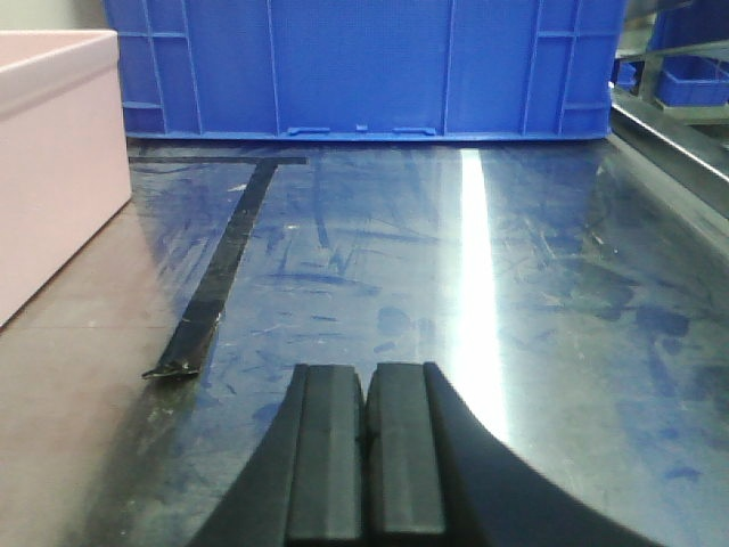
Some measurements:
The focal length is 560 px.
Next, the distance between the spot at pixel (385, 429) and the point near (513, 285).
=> 211 millimeters
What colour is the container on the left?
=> It is pale pink.
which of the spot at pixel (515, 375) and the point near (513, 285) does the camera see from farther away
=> The point near (513, 285)
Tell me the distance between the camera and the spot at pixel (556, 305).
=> 269 millimeters
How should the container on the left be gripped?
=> Close the jaws gently over its top rim, keeping clear of its flat sides.
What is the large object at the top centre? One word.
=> Bin
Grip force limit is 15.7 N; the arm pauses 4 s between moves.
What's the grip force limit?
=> 15.7 N
